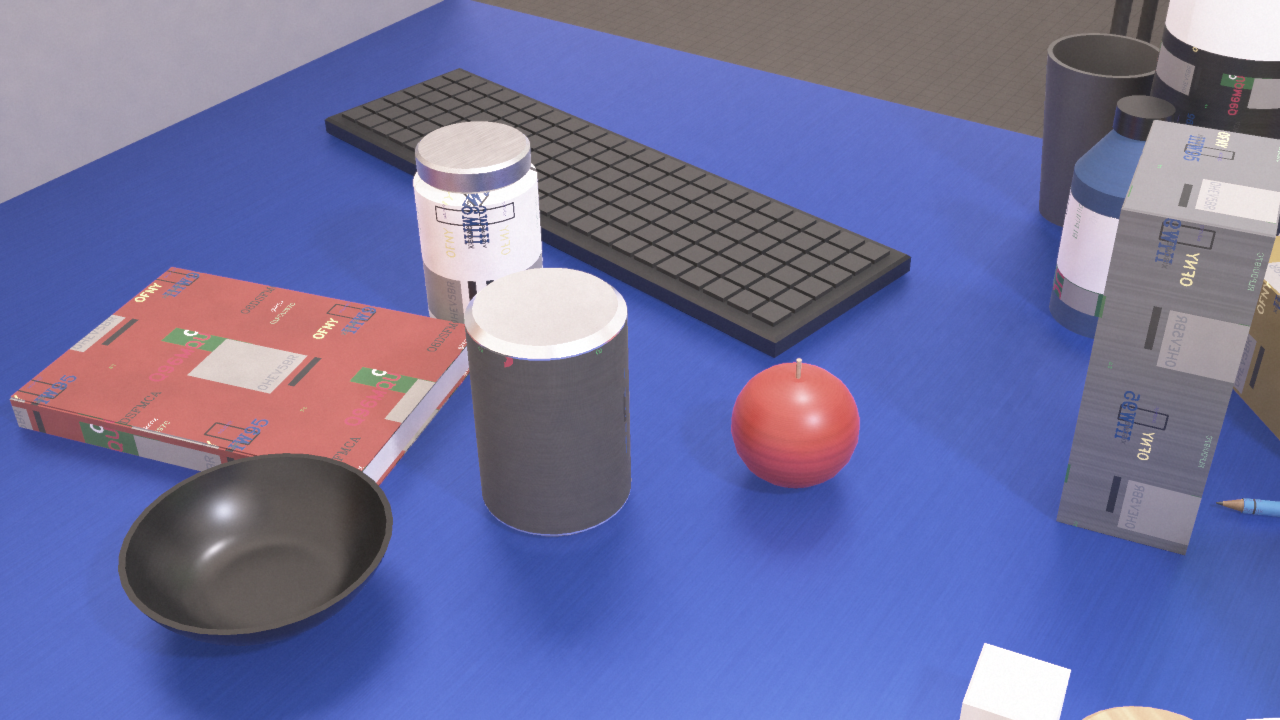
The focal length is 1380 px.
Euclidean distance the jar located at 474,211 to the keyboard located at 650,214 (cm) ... 17.3
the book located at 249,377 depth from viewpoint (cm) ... 73.7
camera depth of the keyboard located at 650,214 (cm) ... 88.4
